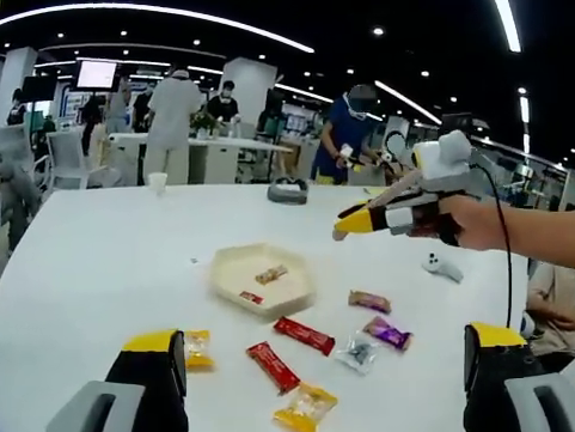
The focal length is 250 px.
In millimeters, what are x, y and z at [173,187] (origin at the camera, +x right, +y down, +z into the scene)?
(-470, -115, 966)

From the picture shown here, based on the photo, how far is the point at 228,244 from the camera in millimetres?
616

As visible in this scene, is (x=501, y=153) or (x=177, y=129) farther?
(x=501, y=153)

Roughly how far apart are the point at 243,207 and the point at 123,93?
4.615m

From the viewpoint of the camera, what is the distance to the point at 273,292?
458 millimetres

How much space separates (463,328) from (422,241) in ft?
1.660

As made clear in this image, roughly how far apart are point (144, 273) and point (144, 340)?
16.37 inches

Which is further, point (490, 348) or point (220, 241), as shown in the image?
point (220, 241)

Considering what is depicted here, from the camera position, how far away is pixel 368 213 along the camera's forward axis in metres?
0.301

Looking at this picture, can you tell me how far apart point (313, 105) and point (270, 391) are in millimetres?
6376

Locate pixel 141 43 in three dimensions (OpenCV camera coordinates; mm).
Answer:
(-3318, -3632, 3856)

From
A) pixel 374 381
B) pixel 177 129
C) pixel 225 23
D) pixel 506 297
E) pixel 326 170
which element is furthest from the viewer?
pixel 225 23

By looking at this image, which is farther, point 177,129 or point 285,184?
point 177,129

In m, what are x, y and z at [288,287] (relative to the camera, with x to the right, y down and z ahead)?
(0.000, 0.140, 0.481)

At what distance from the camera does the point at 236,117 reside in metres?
4.008

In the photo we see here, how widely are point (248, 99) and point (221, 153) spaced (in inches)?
129.04

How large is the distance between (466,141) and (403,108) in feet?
20.348

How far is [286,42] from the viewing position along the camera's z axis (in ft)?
12.060

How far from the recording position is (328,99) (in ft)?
18.833

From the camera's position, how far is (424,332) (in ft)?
1.269

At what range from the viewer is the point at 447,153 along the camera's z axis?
9.95 inches

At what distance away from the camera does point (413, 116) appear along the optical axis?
17.328 feet

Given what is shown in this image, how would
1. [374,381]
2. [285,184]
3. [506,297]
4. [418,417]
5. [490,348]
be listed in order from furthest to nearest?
[285,184]
[506,297]
[374,381]
[418,417]
[490,348]
